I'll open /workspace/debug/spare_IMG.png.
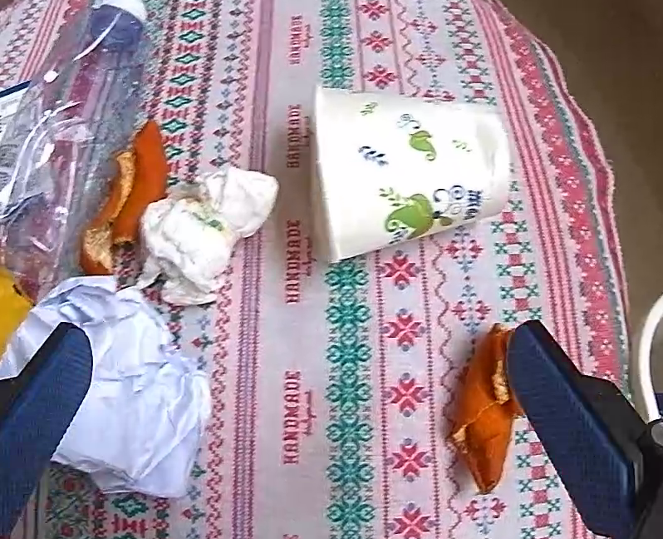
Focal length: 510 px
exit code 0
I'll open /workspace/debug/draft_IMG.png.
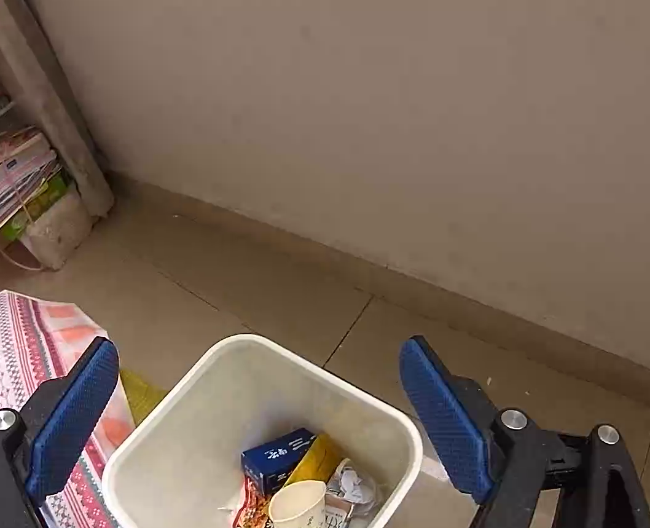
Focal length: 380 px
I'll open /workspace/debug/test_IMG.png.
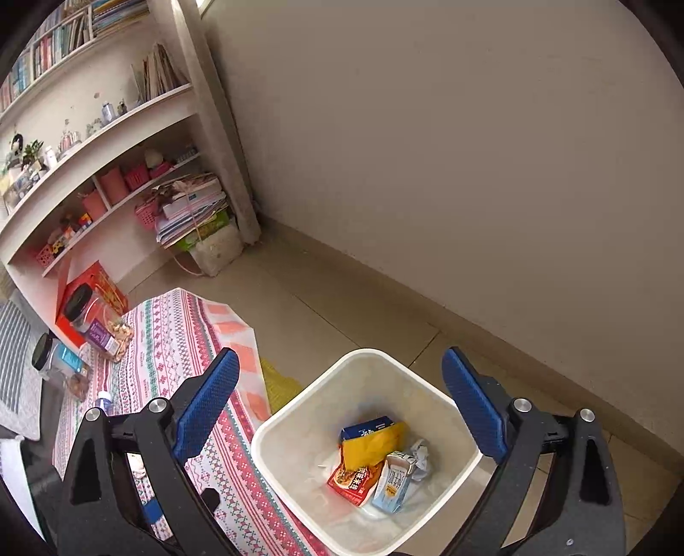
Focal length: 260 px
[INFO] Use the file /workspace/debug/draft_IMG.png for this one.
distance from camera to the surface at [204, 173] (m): 0.74
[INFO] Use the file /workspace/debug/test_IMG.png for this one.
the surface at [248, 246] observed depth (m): 1.11
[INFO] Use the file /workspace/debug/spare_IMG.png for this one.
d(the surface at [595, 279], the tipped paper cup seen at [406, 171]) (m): 0.12
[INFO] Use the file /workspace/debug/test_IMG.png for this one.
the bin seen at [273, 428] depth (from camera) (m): 0.30
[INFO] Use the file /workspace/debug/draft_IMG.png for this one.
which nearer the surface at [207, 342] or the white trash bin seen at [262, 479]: white trash bin seen at [262, 479]
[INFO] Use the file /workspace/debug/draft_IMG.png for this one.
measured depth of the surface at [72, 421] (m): 0.07
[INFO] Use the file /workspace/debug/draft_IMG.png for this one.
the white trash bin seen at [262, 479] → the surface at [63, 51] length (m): 1.05
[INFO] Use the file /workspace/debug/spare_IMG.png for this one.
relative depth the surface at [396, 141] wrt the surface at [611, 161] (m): -0.37
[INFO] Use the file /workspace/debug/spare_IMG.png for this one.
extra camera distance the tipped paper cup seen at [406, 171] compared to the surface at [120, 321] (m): 0.04
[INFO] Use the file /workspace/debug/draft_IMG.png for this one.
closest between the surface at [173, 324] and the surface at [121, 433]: surface at [121, 433]
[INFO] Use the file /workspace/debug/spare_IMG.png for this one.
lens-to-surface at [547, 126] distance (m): 0.27
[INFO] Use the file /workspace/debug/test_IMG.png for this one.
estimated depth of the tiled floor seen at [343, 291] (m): 0.82
